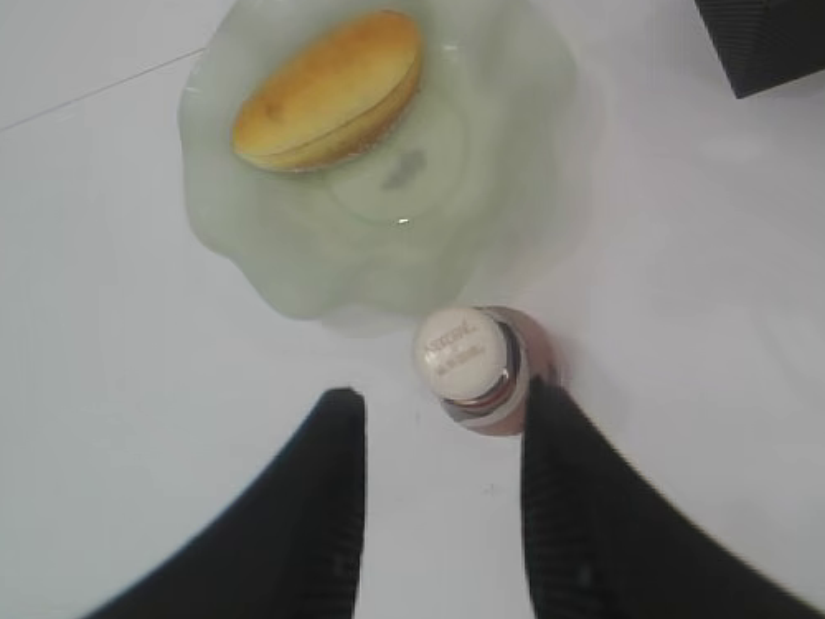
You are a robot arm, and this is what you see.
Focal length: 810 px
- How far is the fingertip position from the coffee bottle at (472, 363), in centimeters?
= 15.6
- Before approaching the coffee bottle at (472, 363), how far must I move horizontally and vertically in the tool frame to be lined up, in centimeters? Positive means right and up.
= 1.2, -6.8
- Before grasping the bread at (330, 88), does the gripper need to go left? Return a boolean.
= True
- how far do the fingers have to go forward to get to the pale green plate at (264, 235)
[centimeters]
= 31.5
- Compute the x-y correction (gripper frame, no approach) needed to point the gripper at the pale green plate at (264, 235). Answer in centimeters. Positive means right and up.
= -9.5, -9.0
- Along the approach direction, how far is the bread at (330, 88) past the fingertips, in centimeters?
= 32.5
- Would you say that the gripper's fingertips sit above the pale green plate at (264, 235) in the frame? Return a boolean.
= False
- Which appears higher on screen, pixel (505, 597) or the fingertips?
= The fingertips
